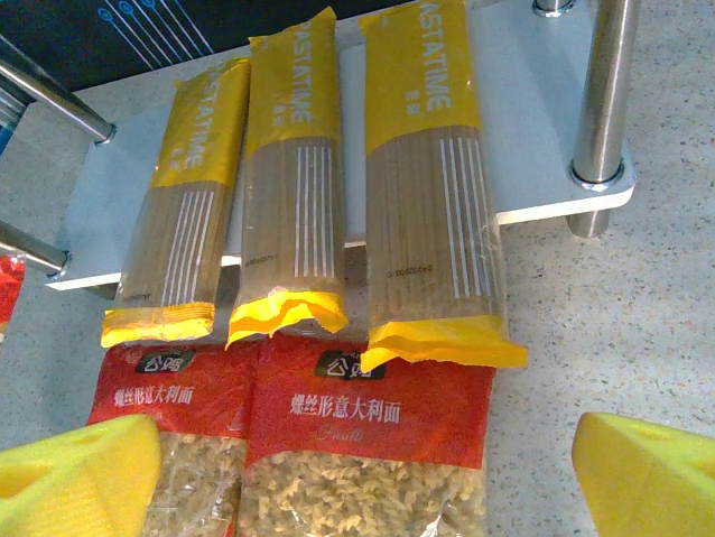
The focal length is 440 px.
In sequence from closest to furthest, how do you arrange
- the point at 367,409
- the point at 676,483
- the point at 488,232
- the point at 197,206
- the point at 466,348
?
the point at 676,483
the point at 466,348
the point at 488,232
the point at 367,409
the point at 197,206

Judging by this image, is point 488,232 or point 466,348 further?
point 488,232

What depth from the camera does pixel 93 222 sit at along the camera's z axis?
0.43 metres

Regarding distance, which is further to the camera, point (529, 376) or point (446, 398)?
point (529, 376)

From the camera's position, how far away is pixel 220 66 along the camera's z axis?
0.41 m

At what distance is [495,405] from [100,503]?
0.26 m

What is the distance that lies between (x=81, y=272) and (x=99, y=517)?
1.294ft

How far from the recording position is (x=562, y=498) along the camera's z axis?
0.844ft

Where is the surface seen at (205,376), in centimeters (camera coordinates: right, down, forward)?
(-11.5, 8.1, 33.1)

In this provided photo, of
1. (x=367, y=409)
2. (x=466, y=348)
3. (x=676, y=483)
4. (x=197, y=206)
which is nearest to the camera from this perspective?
(x=676, y=483)

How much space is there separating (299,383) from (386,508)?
94 millimetres

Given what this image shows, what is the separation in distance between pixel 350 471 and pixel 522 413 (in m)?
0.12

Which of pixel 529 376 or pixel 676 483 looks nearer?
pixel 676 483

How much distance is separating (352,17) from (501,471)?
0.51m

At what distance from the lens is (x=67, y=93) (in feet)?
1.42

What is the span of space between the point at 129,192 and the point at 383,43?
0.911 ft

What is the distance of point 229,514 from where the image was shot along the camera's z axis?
0.28 metres

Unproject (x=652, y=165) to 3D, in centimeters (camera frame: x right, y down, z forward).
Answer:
(21.8, -7.6, 32.1)

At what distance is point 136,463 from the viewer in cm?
8.4

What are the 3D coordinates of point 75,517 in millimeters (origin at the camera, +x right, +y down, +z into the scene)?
(-44, 39, 68)

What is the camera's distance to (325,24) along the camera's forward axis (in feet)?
1.27

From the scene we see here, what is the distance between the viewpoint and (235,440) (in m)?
0.30

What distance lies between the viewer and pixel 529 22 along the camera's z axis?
13.10 inches
